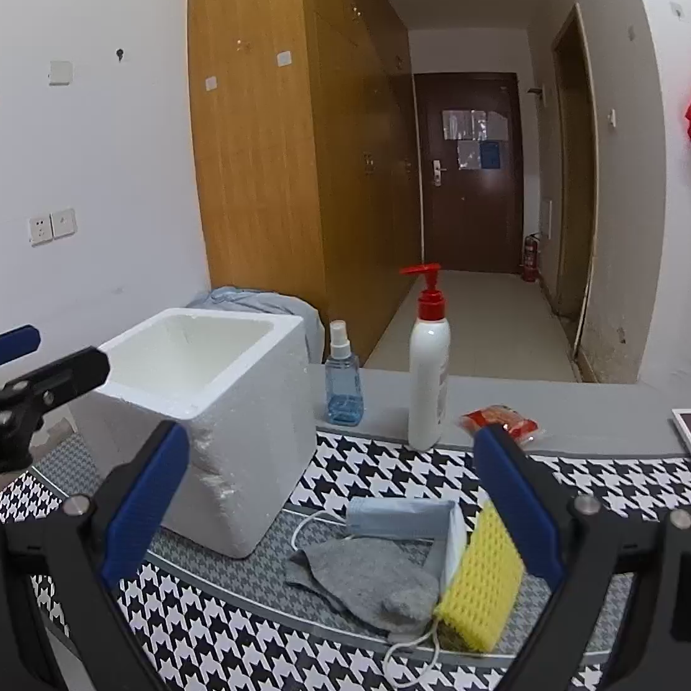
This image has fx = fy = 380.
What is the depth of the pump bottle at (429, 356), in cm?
38.0
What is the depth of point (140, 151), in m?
1.232
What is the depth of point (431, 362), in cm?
35.6
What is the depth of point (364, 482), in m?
0.359
